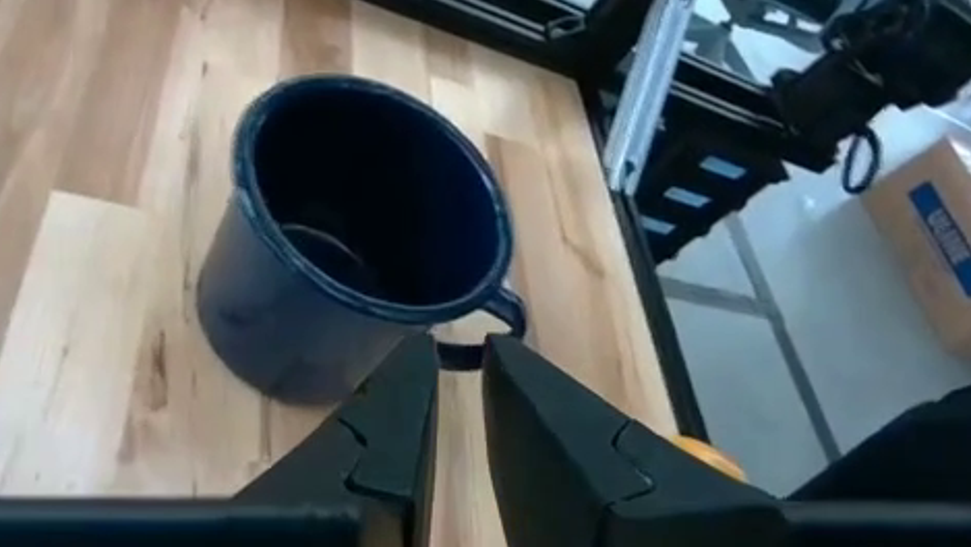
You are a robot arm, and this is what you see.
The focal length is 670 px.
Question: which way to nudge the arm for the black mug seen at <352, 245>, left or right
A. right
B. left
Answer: B.

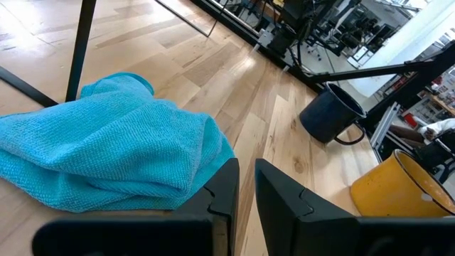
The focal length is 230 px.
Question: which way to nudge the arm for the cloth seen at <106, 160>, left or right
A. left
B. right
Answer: A.

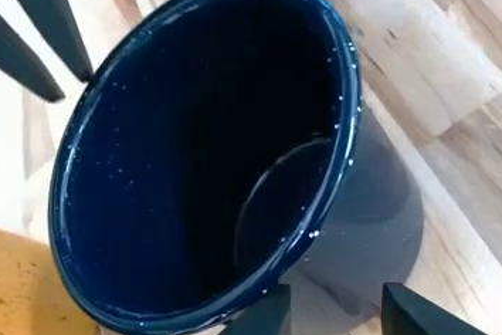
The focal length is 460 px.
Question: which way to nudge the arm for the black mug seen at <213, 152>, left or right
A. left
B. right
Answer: A.

